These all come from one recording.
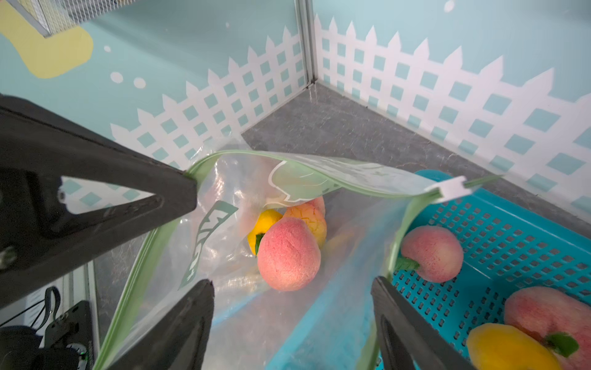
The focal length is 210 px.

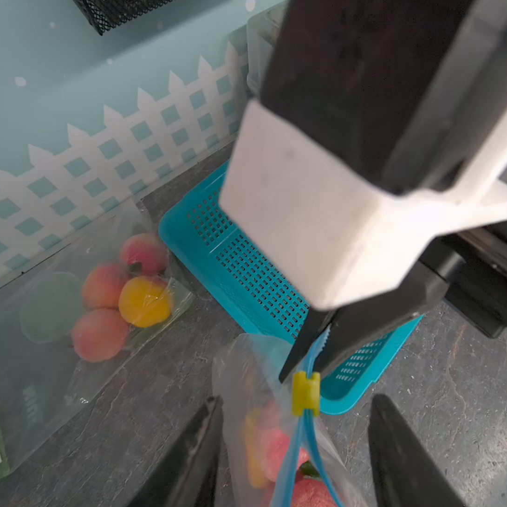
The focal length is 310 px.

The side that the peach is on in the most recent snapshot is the left.
